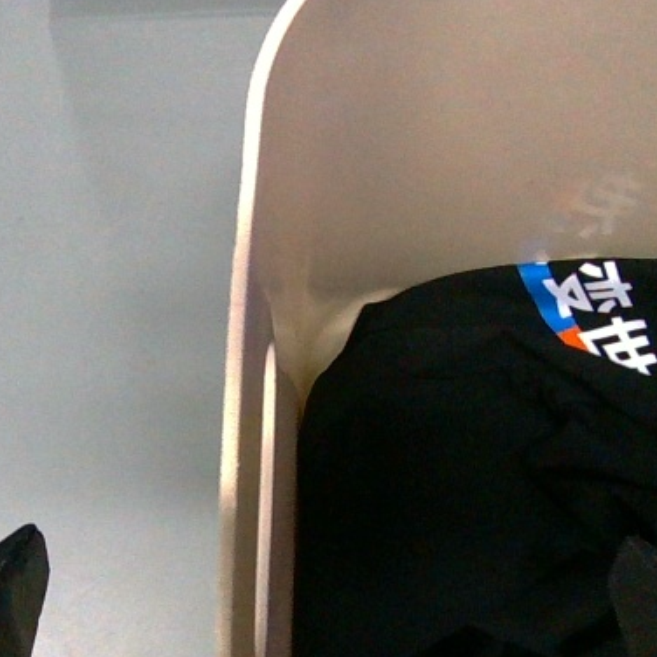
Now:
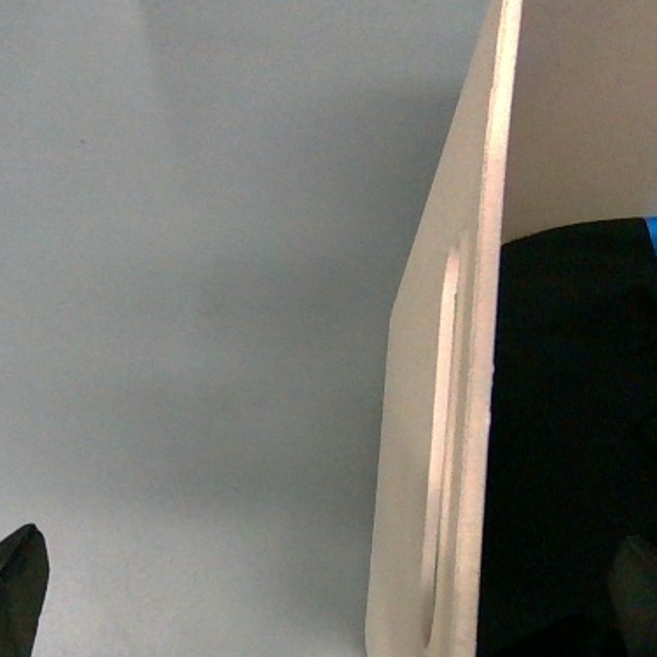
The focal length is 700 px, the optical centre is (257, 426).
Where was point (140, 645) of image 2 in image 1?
out of view
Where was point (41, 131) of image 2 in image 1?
out of view
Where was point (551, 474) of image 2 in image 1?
[442, 502]
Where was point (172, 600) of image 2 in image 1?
[119, 633]
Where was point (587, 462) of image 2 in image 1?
[475, 489]
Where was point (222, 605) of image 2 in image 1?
[165, 635]
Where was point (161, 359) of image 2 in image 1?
[100, 414]
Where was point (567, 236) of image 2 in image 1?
[451, 284]
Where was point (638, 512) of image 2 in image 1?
[522, 532]
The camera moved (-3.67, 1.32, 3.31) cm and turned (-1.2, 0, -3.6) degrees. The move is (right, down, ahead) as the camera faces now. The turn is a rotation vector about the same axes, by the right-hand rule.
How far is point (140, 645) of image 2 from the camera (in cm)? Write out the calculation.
Match in image 1: out of view, so can't triangulate
Depth ≈ 32.0 cm
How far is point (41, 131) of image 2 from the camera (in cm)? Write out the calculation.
Match in image 1: out of view, so can't triangulate
Depth ≈ 35.8 cm
